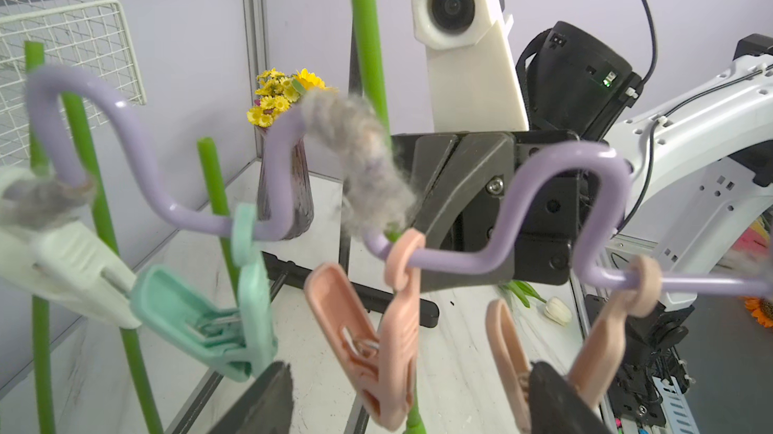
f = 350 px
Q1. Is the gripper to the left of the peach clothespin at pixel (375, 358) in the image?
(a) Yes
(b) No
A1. b

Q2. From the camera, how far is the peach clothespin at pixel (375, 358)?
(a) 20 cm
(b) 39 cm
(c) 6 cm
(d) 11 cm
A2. d

